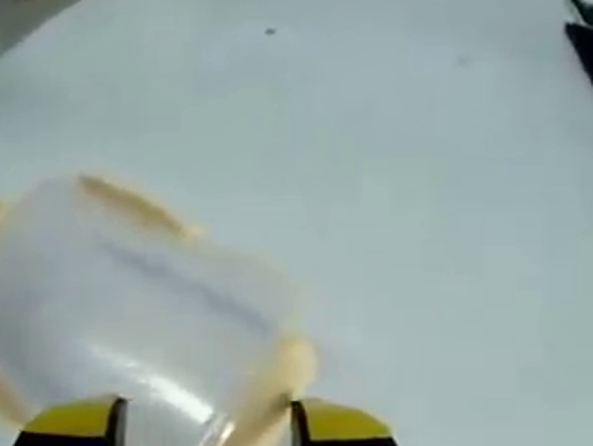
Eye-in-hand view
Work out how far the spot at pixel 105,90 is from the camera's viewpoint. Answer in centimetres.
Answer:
Approx. 37.1 centimetres
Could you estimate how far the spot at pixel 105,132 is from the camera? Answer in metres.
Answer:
Approx. 0.326 metres
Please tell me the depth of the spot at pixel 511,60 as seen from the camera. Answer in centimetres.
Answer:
Approx. 35.6 centimetres
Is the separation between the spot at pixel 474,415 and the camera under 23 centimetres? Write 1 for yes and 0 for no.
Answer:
1
